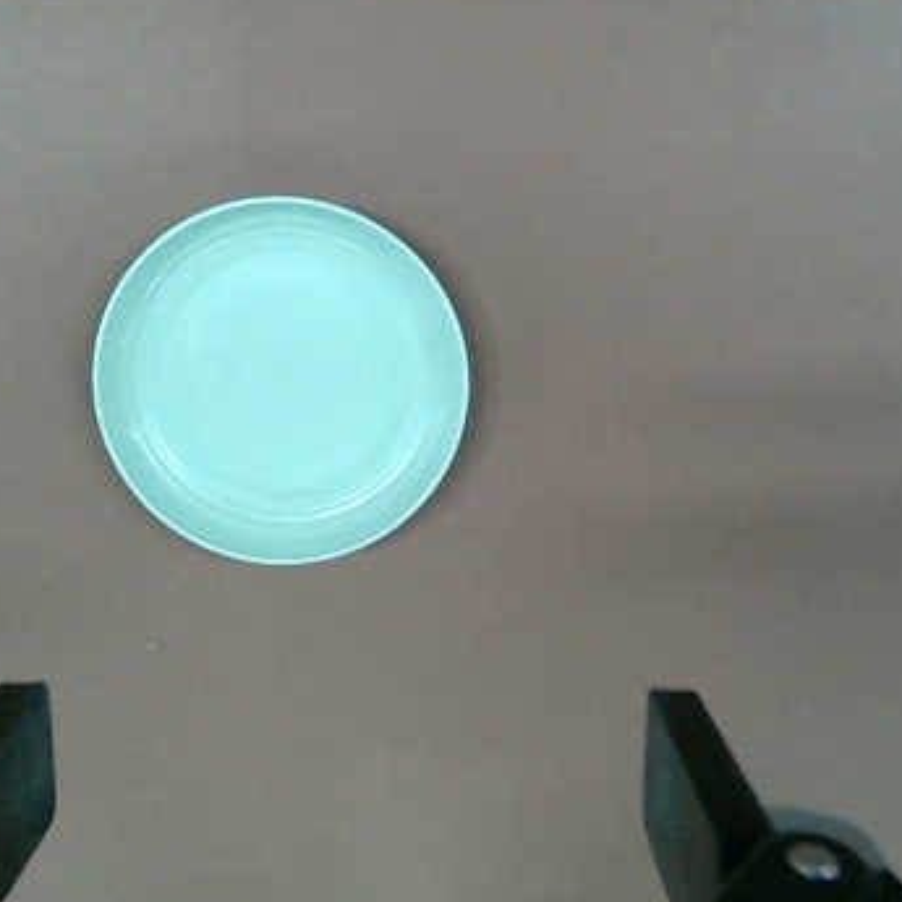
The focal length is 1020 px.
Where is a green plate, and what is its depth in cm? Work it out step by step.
Position in the image: (281, 372)
Opposite edges: (150, 250), (411, 510)
Size in pixels = √((411 − 150)² + (510 − 250)²) = 368 px
Real size ≈ 19.6 cm
Distance = focal length × real size ÷ size in pixels = 1020 × 19.6 ÷ 368 = 54.3 cm
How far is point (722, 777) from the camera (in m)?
0.121
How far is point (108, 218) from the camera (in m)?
0.549
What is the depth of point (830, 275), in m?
0.554
